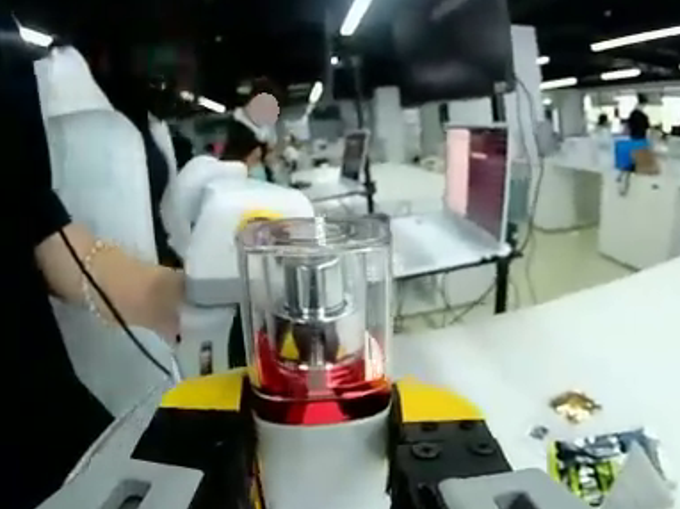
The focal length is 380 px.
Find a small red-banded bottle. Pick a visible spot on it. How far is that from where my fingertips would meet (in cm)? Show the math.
Where the fingertips would meet: pixel (358, 359), depth: about 12.8 cm
Small red-banded bottle: pixel (314, 273), depth: about 8.3 cm
Forward = object depth - fingertip depth = 8.3 - 12.8 = -4.5 cm
Right of the fingertips: about -1.4 cm
Down from the fingertips: about -4.0 cm
Straight-line distance = sqrt(forward^2 + right^2 + down^2) = sqrt((-4.5)^2 + (-1.4)^2 + (-4.0)^2) = 6.2 cm
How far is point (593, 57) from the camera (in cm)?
433.3
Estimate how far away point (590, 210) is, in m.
3.224
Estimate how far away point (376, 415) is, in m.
0.087
